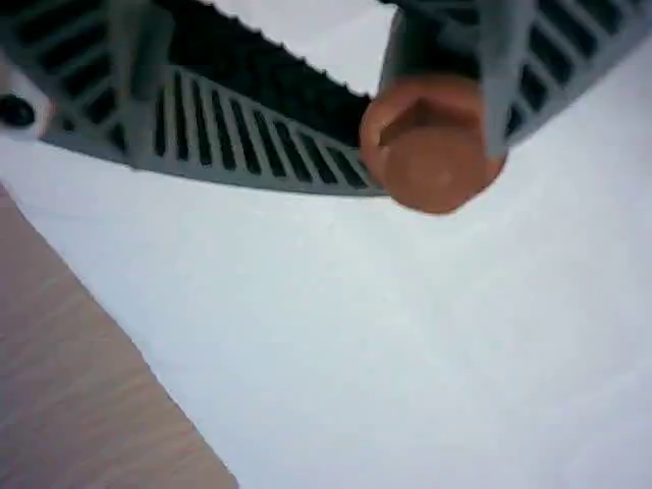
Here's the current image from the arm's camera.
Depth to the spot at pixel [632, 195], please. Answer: That's 28.6 cm.
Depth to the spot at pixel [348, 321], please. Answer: That's 27.6 cm.
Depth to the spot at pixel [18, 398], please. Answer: That's 21.9 cm.
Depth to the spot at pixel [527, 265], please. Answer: That's 30.9 cm.
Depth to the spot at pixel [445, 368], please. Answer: That's 28.4 cm.
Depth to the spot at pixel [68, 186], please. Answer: That's 25.7 cm.
